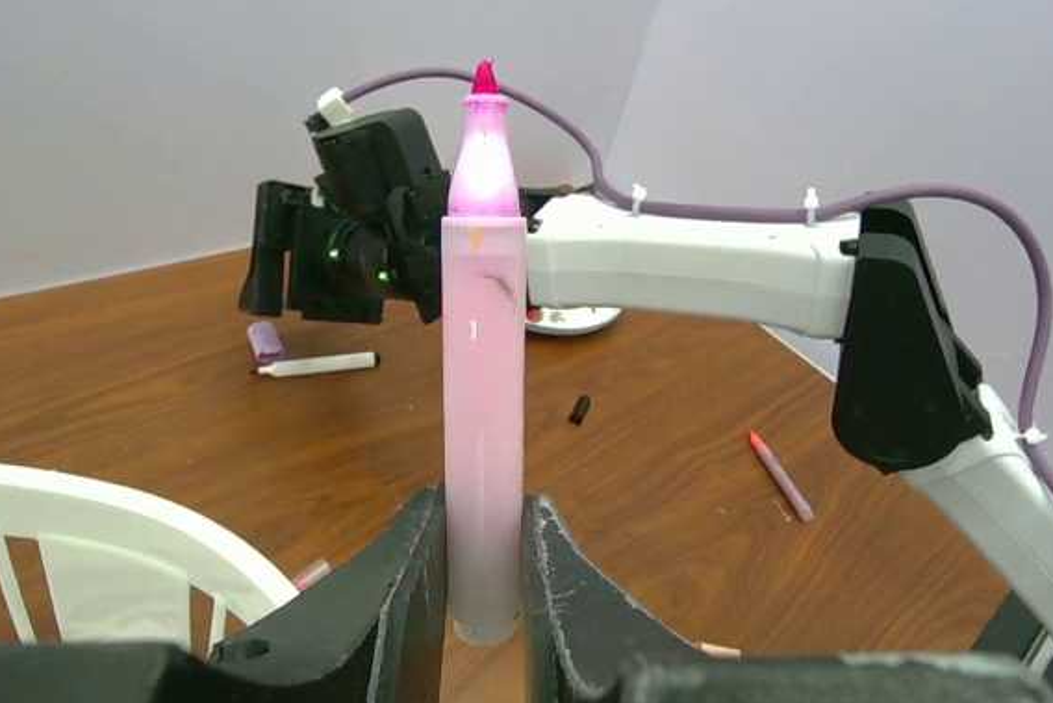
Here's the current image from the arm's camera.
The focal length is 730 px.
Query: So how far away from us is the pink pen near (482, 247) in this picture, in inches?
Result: 4.7 in.
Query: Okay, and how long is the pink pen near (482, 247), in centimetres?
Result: 10.4 cm.
